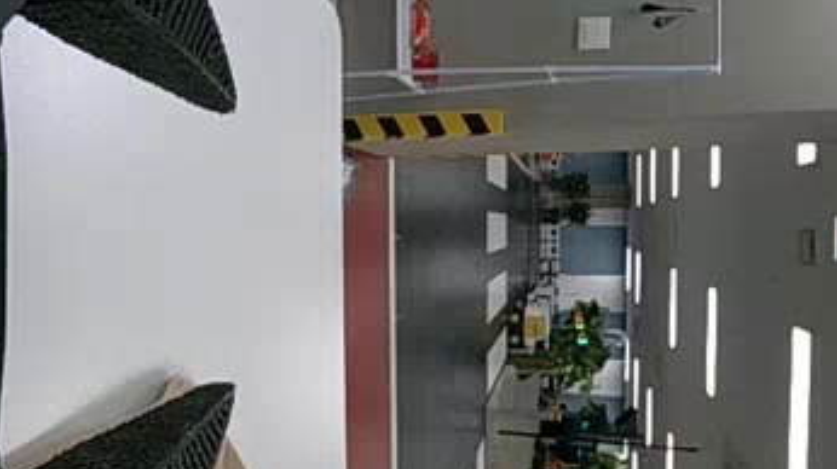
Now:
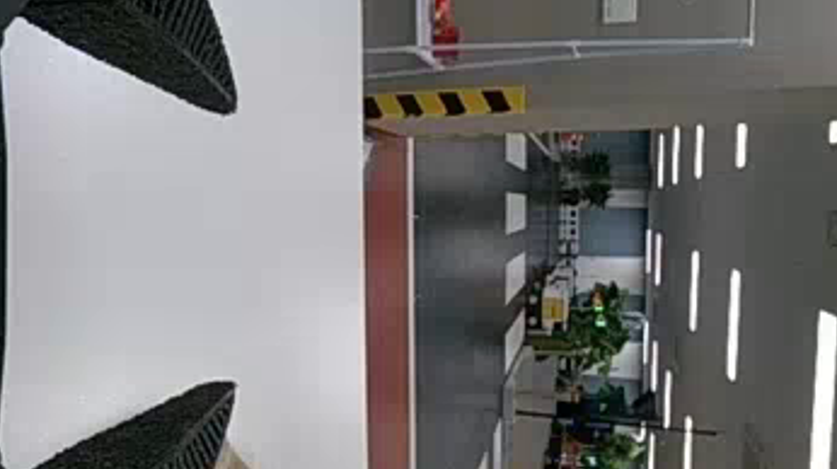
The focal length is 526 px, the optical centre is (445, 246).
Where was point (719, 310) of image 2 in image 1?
[698, 328]
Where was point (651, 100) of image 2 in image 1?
[626, 123]
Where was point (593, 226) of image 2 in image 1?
[574, 244]
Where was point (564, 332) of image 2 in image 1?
[546, 350]
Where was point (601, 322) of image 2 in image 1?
[582, 340]
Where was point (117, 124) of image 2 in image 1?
[103, 156]
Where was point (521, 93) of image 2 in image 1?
[499, 115]
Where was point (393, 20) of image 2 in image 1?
[373, 45]
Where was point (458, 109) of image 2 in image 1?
[438, 132]
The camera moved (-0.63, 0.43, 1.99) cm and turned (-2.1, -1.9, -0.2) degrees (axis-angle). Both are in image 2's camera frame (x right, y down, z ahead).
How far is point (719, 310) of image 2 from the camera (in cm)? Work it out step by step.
Match in image 1: (698, 328)
Lens distortion: small
Corrected for the turn = (698, 328) rotated by (2.1, 1.9, 0.2) degrees = (718, 310)
Disparity in x = 718 - 719 = -1 px, too small to triangulate
Depth by eye ~ 663.5 cm
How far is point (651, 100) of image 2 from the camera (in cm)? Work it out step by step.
Match in image 1: (626, 123)
Lens distortion: small
Corrected for the turn = (626, 123) rotated by (2.1, 1.9, 0.2) degrees = (648, 102)
Disparity in x = 648 - 651 = -3 px, too small to triangulate
Depth by eye ~ 202.3 cm
